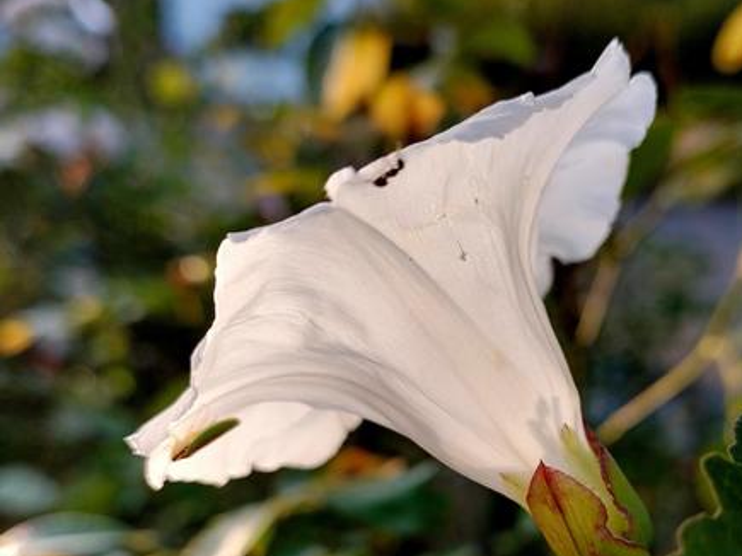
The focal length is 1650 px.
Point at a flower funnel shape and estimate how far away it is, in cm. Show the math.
Position in the image: (415, 302)
Opposite edges: (149, 481), (650, 118)
Size in the image = sqrt((650 - 149)^2 + (481 - 118)^2) = 619 px
Real size ≈ 5.8 cm
Depth = focal length * real size / size in the image = 1650 * 5.8 / 619 = 15.5 cm
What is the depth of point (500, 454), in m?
0.157
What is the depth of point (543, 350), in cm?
15.7
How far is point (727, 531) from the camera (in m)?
0.139
